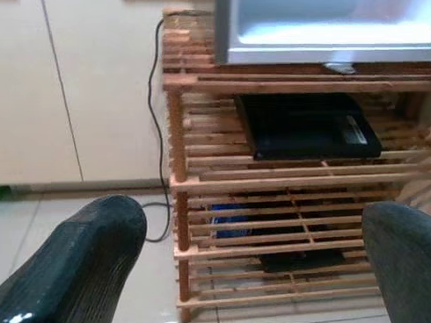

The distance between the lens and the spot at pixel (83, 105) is 100 cm.
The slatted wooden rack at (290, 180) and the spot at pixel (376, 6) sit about 38 cm from each other.
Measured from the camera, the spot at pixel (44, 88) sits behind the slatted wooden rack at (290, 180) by 34 cm.
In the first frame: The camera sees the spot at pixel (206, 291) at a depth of 85 cm.
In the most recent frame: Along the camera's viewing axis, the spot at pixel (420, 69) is 57 cm out.
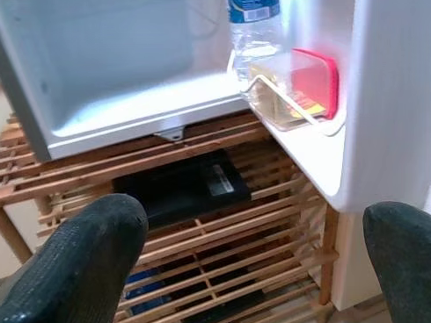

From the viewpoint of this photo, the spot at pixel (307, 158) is 34 cm away.
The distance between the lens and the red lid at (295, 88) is 40 cm.
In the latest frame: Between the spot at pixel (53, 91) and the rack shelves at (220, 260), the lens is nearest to the spot at pixel (53, 91).
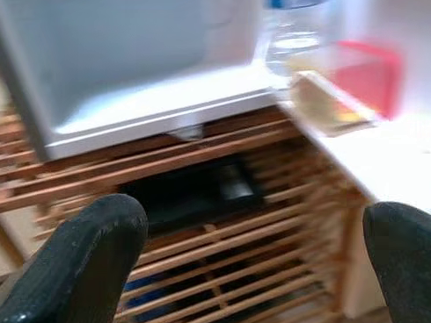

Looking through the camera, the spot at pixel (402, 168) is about 26 cm away.
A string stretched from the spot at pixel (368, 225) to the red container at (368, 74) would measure 26 cm.
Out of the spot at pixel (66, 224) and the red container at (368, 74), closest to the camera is the spot at pixel (66, 224).
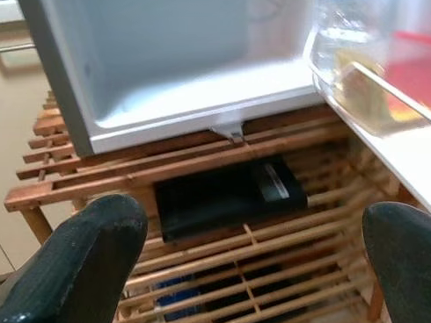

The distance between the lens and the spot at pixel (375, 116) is 30 cm.
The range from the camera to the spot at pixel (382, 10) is 32 cm.
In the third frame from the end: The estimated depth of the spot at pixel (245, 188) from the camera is 68 cm.
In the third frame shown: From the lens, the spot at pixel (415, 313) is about 7 cm away.
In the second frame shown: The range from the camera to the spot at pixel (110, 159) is 52 cm.
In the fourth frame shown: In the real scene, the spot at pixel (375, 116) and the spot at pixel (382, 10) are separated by 10 cm, point to point.
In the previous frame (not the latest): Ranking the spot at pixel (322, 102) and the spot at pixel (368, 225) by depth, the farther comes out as the spot at pixel (322, 102).
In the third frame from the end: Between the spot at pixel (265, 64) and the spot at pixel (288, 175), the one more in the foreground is the spot at pixel (265, 64).
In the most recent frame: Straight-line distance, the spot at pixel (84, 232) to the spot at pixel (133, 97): 48 cm.
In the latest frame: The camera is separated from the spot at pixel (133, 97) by 53 cm.
